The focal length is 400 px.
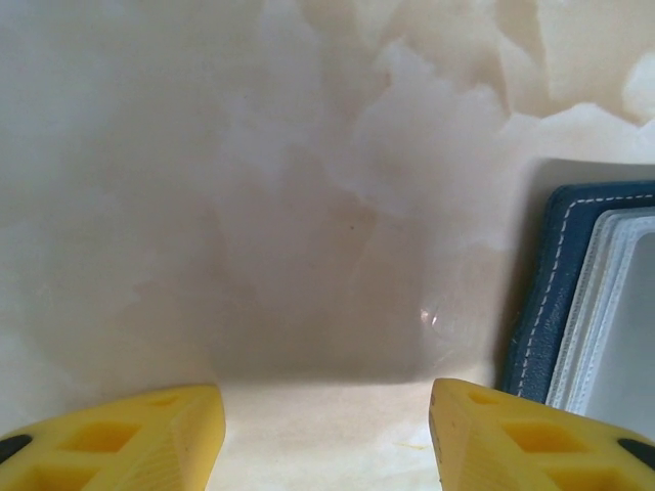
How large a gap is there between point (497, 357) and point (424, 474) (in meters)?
0.04

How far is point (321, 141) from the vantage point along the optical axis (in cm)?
6.8

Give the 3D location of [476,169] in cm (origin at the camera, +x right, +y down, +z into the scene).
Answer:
(3.0, -1.5, 7.6)

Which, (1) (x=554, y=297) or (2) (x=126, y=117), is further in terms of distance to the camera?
(1) (x=554, y=297)

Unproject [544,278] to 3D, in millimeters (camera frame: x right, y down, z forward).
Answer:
(49, 6, 87)

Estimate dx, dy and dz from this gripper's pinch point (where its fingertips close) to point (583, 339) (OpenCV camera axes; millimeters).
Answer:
(63, -12, 3)

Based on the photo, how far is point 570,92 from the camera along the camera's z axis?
0.245 feet

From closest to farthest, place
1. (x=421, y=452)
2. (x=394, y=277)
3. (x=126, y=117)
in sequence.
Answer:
(x=126, y=117) < (x=394, y=277) < (x=421, y=452)

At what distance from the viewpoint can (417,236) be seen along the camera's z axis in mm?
79

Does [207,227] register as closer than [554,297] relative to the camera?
Yes

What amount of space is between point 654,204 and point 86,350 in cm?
11.7

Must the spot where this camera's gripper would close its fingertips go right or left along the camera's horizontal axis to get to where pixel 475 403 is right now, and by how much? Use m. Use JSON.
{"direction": "right", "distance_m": 0.028}

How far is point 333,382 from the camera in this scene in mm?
87

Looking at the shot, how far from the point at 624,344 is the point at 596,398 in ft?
0.06

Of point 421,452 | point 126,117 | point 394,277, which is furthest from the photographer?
point 421,452

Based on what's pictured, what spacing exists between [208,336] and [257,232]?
23 mm

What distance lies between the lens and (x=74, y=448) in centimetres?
6.3

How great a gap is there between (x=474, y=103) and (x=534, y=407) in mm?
57

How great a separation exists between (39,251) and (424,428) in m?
0.09

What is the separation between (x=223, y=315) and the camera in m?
0.08

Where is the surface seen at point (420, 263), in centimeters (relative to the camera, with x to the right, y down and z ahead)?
(2.0, 0.3, 8.1)

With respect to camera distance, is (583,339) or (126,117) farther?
(583,339)

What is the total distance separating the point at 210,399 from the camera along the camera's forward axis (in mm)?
82

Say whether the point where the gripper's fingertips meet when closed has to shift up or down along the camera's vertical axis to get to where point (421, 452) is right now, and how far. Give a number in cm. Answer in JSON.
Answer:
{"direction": "down", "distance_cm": 1.8}

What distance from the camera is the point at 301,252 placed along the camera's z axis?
7.4 centimetres

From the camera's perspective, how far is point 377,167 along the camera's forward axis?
7.2 cm

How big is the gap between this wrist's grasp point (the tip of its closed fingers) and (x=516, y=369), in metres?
0.05
